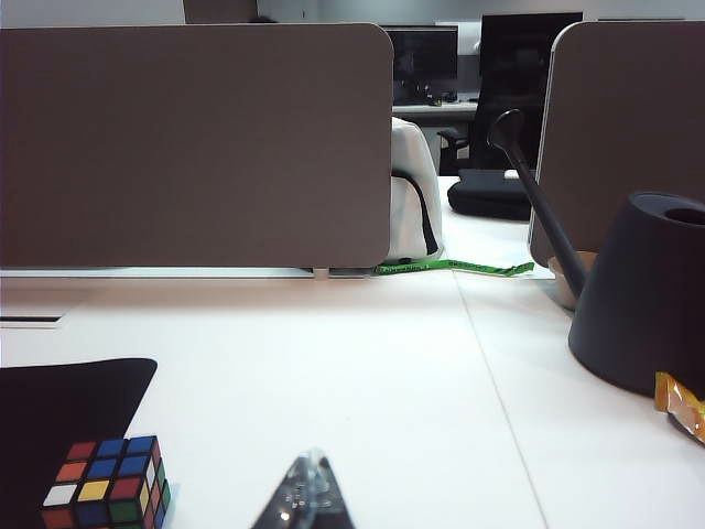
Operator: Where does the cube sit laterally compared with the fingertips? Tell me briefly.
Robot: Approximately 147 millimetres left.
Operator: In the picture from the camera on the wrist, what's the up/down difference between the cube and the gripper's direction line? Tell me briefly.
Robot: It's 199 millimetres down.
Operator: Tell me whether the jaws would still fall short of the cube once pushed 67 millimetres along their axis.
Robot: yep
